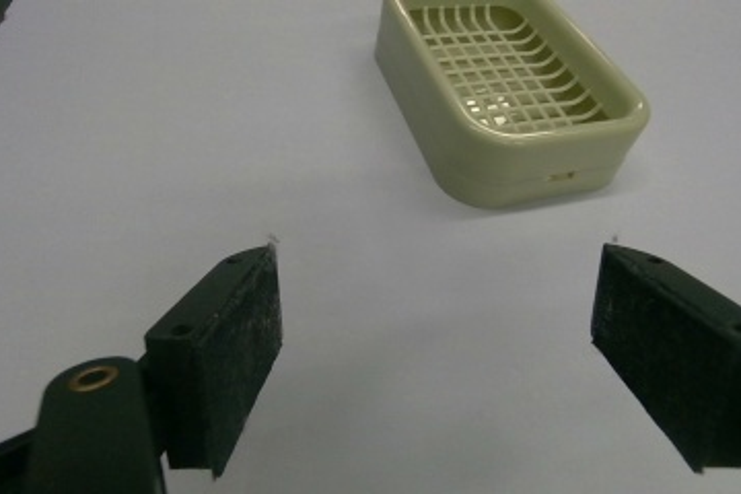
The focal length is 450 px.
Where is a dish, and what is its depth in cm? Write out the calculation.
Location: (511, 93)
Endpoints: (398, 104), (647, 104)
Size in pixels = 647 − 398 = 249 px
Actual size ≈ 10.2 cm
Distance from the camera = focal length × actual size ÷ size in pixels = 450 × 10.2 ÷ 249 = 18.4 cm
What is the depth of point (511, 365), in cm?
14.1
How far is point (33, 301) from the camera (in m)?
0.13
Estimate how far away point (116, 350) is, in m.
0.13
